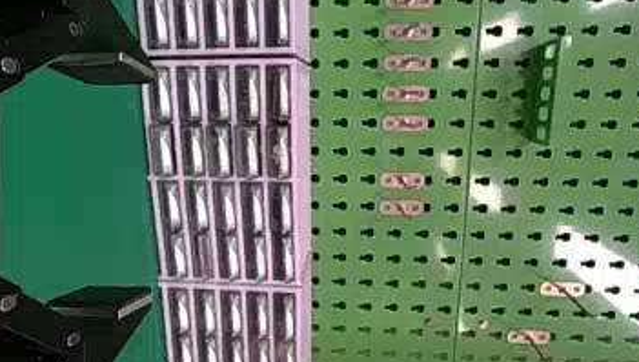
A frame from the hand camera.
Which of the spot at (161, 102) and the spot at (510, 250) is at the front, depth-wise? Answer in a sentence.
Checking the spot at (161, 102) against the spot at (510, 250), the one with less depth is the spot at (161, 102).
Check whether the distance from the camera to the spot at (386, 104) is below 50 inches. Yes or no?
yes
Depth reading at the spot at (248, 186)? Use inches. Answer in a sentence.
Along the camera's viewing axis, the spot at (248, 186) is 22.6 inches out.
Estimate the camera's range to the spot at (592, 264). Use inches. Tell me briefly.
The depth at the spot at (592, 264) is 27.5 inches.
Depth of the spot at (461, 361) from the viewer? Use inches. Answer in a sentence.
The distance between the camera and the spot at (461, 361) comes out to 29.6 inches.
